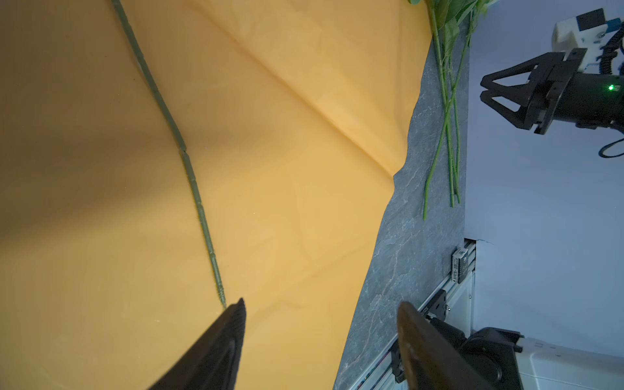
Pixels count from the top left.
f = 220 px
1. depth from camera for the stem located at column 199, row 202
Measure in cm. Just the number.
16.1
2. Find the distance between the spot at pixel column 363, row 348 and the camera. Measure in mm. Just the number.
309
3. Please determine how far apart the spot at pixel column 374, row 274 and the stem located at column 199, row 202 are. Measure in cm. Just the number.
24.8
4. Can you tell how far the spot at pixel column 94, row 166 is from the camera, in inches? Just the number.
5.0
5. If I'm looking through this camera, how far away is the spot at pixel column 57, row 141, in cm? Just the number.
11.6
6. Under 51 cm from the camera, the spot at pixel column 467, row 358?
yes
